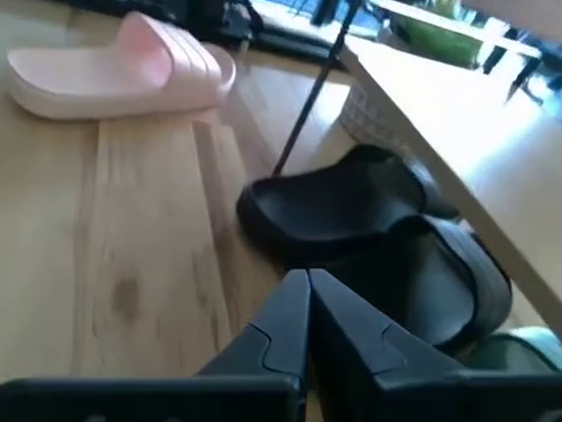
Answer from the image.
The picture puts the black slides at (370,233) at a depth of 37 centimetres.
The picture puts the surface at (158,126) at a depth of 42 centimetres.
The picture puts the surface at (12,94) at a depth of 35 centimetres.
The picture puts the surface at (325,200) at a depth of 39 centimetres.
The picture puts the surface at (263,336) at a depth of 7 centimetres.
The picture puts the surface at (348,74) at a depth of 73 centimetres.
From the lens, the surface at (310,82) is about 65 centimetres away.
